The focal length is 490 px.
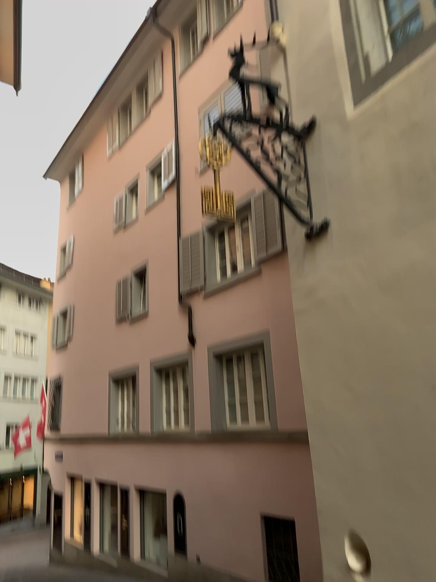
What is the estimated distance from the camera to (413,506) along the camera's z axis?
2.84 metres

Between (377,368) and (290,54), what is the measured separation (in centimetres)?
283

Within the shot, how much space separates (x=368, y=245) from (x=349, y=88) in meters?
1.21

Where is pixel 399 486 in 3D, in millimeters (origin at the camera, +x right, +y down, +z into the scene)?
(1096, 1194, 2945)

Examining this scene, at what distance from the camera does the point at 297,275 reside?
159 inches

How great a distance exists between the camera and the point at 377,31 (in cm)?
363

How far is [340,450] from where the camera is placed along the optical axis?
11.3ft

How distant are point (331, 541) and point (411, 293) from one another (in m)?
1.87

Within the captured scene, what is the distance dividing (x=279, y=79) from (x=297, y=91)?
0.81ft

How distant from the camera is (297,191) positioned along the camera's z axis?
406 cm

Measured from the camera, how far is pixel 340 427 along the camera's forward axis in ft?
11.3

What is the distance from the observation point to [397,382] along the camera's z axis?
119 inches

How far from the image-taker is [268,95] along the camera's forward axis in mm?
3941

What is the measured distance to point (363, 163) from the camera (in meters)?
3.38

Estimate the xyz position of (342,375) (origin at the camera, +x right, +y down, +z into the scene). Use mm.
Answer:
(885, 611, 3465)

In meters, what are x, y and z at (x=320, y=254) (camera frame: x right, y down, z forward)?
(0.79, -0.27, 3.79)
